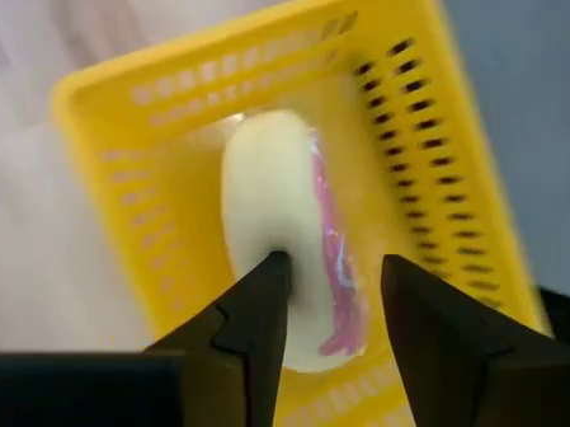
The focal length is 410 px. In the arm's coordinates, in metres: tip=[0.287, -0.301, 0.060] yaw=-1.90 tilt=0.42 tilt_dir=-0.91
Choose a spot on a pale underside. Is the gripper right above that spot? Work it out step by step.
Pale underside: pixel (271, 229)
Spot straight below the gripper: (335, 270)
Offset right in the image: about -0.017 m
Offset up in the image: about 0.011 m
Image right, in the arm's axes = (cos(yaw), sin(yaw)) = (cos(-1.90), sin(-1.90)) = (-0.323, -0.946)
Image up, in the arm's axes = (-sin(yaw), cos(yaw)) = (0.946, -0.323)
Move = offset right * image right + offset up * image up = -0.017 * (-0.323, -0.946) + 0.011 * (0.946, -0.323) = (0.016, 0.013) m
Goal = tip + move = (0.287, -0.301) + (0.016, 0.013) = (0.303, -0.288) m
Distance to move = sqrt(0.016^2 + 0.013^2) = 0.021 m
Lined up (within 0.02 m)? 0.021 >= 0.02, so no
